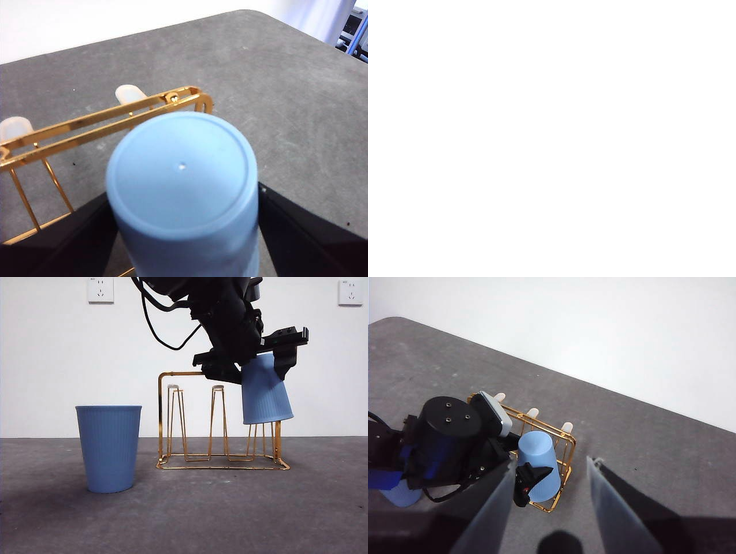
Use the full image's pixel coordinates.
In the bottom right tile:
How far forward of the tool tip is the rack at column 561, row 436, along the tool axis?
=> 333 millimeters or so.
